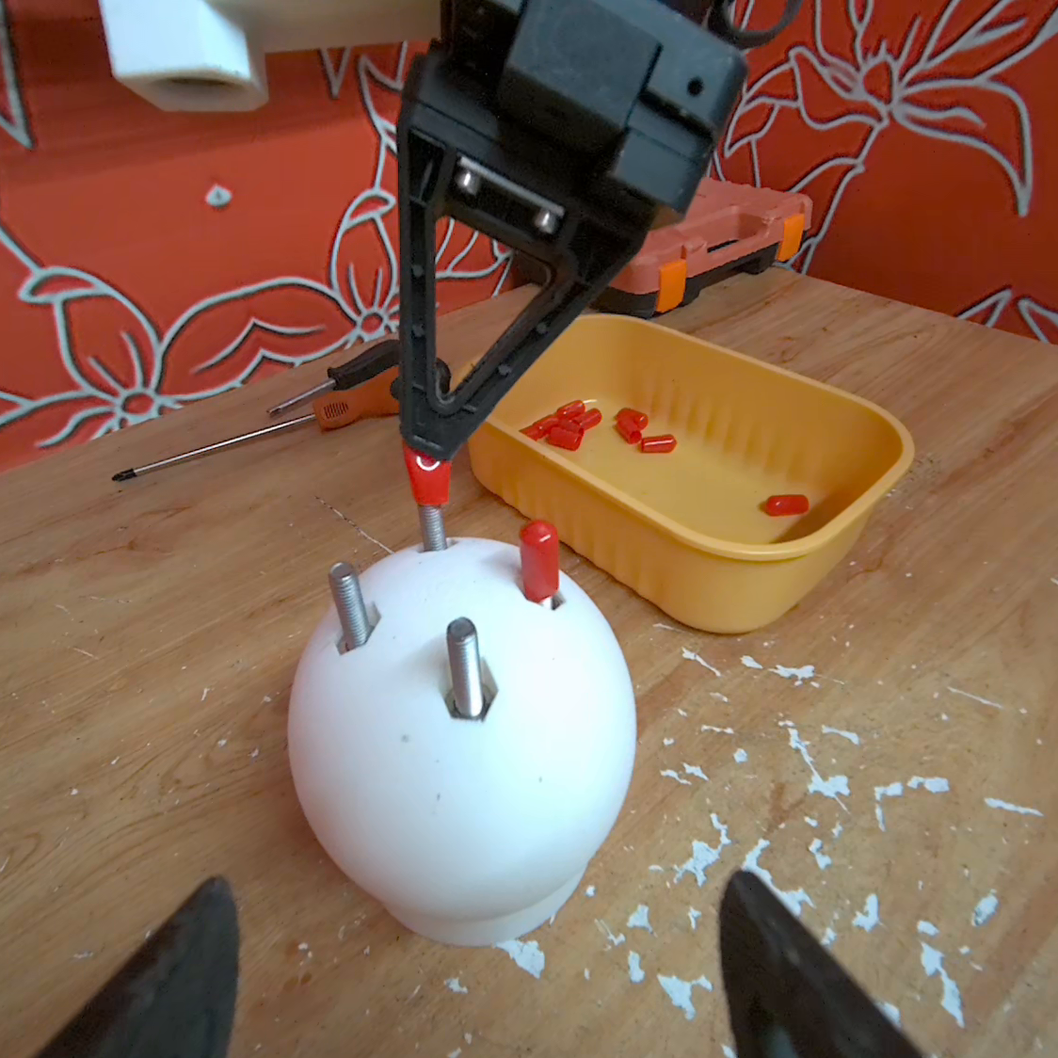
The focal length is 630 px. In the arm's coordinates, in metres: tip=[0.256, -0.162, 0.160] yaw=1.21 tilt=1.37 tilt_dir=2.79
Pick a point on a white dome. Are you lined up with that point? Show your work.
White dome: at (461, 745)
Going straight down, the gripper lands: below the image
Offset right in the image ≈ -0.006 m
Offset up in the image ≈ 0.061 m
Image right, in the arm's axes = (cos(yaw), sin(yaw)) = (cos(1.21), sin(1.21)) = (0.353, 0.936)
Image up, in the arm's axes = (-sin(yaw), cos(yaw)) = (-0.936, 0.353)
Move = offset right × image right + offset up × image up = -0.006 × (0.353, 0.936) + 0.061 × (-0.936, 0.353) = (-0.059, 0.016) m
Goal = tip + move = (0.256, -0.162) + (-0.059, 0.016) = (0.197, -0.146) m
Length of the move = √((-0.059)² + 0.016²) = 0.061 m
Lined up (within 0.02 m)? 0.061 ≥ 0.02, so no
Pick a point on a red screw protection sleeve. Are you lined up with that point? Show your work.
Red screw protection sleeve: at (538, 559)
Going straight down, the gripper lands: below the image
Offset right in the image ≈ 0.019 m
Offset up in the image ≈ 0.105 m
Image right, in the arm's axes = (cos(yaw), sin(yaw)) = (cos(1.21), sin(1.21)) = (0.353, 0.936)
Image up, in the arm's axes = (-sin(yaw), cos(yaw)) = (-0.936, 0.353)
Move = offset right × image right + offset up × image up = 0.019 × (0.353, 0.936) + 0.105 × (-0.936, 0.353) = (-0.092, 0.055) m
Goal = tip + move = (0.256, -0.162) + (-0.092, 0.055) = (0.164, -0.107) m
Length of the move = √((-0.092)² + 0.055²) = 0.107 m
Lined up (within 0.02 m)? 0.107 ≥ 0.02, so no
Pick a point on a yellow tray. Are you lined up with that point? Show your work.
Yellow tray: at (828, 547)
Going straight down, the gripper lands: below the image
Offset right in the image ≈ 0.162 m
Offset up in the image ≈ 0.188 m
Image right, in the arm's axes = (cos(yaw), sin(yaw)) = (cos(1.21), sin(1.21)) = (0.353, 0.936)
Image up, in the arm's axes = (-sin(yaw), cos(yaw)) = (-0.936, 0.353)
Move = offset right × image right + offset up × image up = 0.162 × (0.353, 0.936) + 0.188 × (-0.936, 0.353) = (-0.119, 0.218) m
Goal = tip + move = (0.256, -0.162) + (-0.119, 0.218) = (0.137, 0.056) m
Length of the move = √((-0.119)² + 0.218²) = 0.248 m
Lined up (within 0.02 m)? 0.248 ≥ 0.02, so no
